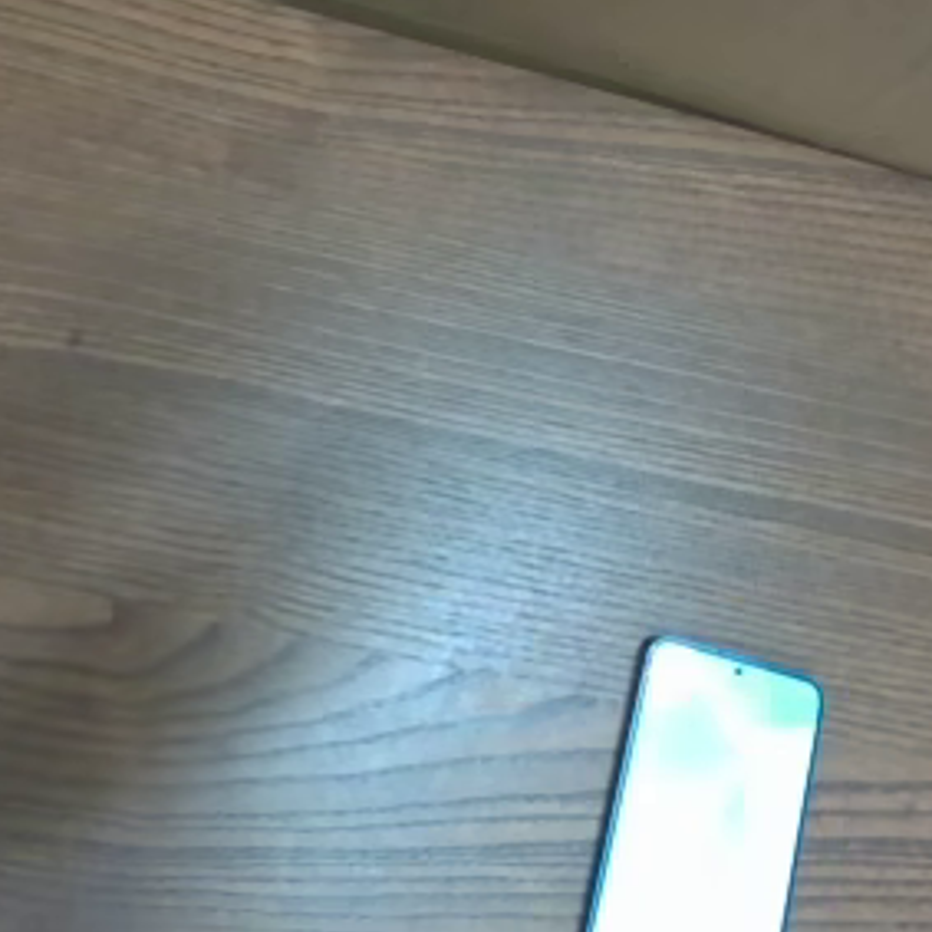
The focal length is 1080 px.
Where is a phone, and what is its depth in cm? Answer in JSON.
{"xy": [716, 762], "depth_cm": 41.1}
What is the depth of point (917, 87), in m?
0.423
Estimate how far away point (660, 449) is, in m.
0.443
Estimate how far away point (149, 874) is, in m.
0.374
